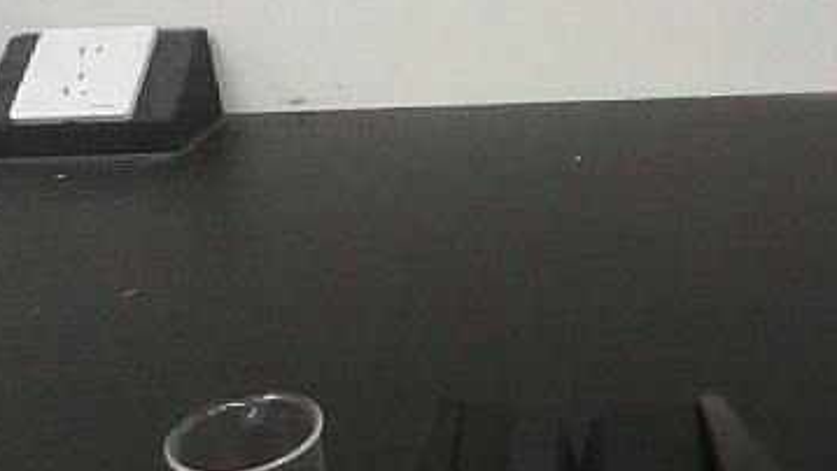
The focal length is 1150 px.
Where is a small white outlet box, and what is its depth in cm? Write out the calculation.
Location: (85, 73)
Opposite edges: (25, 76), (146, 72)
Size in pixels = sqrt((146 - 25)**2 + (76 - 72)**2) = 121 px
Actual size ~ 8.8 cm
Depth = focal length * actual size / size in pixels = 1150 * 8.8 / 121 = 83.6 cm
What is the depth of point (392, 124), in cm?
82.5
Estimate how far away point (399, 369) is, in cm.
50.4
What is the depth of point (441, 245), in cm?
62.6
